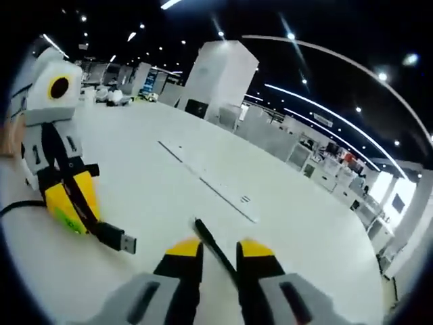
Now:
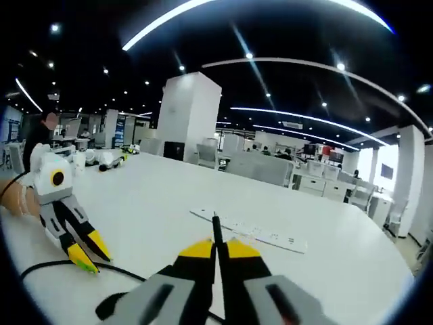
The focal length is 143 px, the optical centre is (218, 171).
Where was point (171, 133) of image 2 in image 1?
[197, 93]
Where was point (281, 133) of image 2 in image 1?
[309, 125]
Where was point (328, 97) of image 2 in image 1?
[363, 104]
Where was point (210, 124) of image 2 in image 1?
[238, 93]
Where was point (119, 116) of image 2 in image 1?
[151, 70]
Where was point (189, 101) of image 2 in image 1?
[222, 66]
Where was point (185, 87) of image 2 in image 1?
[221, 52]
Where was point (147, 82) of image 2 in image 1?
[183, 42]
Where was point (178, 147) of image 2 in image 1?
[200, 107]
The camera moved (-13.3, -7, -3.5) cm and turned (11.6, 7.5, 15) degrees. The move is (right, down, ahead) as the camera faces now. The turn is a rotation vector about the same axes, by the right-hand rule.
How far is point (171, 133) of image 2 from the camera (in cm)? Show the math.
In image 1: (197, 93)
Lens distortion: too large to triangulate
Depth ≈ 290.5 cm
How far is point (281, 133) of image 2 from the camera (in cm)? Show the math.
In image 1: (309, 125)
Lens distortion: too large to triangulate
Depth ≈ 474.4 cm
